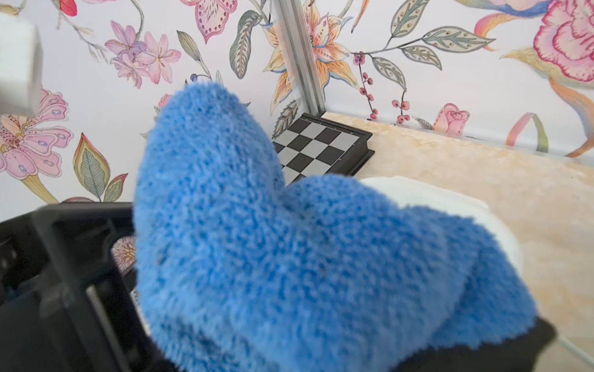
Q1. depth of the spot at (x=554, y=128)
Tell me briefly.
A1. 44.7 cm, roughly.

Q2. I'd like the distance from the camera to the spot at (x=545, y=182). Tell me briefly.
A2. 41.7 cm from the camera.

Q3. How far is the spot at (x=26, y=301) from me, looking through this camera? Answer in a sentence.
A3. It's 8.0 cm away.

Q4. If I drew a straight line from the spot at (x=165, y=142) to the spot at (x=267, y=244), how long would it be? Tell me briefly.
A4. Estimated: 3.7 cm.

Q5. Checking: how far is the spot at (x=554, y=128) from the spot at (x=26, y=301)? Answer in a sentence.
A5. It's about 56.4 cm.

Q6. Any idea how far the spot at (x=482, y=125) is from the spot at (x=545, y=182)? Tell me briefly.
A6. Roughly 12.3 cm in a straight line.

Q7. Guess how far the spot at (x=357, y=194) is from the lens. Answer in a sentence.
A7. The spot at (x=357, y=194) sits about 7.2 cm away.

